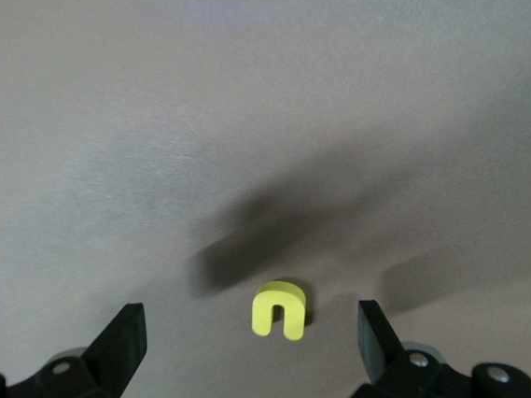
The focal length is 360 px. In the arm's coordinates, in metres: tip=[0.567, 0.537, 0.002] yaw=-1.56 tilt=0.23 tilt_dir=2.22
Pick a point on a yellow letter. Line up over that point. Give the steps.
Yellow letter: pixel (280, 295)
Going straight down, the gripper lands at: (252, 306)
Offset right in the image ~ 0.013 m
Offset up in the image ~ 0.009 m
Image right, in the arm's axes = (cos(yaw), sin(yaw)) = (cos(-1.56), sin(-1.56)) = (0.011, -1.000)
Image up, in the arm's axes = (-sin(yaw), cos(yaw)) = (1.000, 0.011)
Move = offset right * image right + offset up * image up = 0.013 * (0.011, -1.000) + 0.009 * (1.000, 0.011) = (0.009, -0.013) m
New position = tip + move = (0.567, 0.537) + (0.009, -0.013) = (0.576, 0.524) m
Distance to move = sqrt(0.009**2 + (-0.013)**2) = 0.016 m
Lined up already (within 0.02 m)? 0.016 < 0.02, so yes
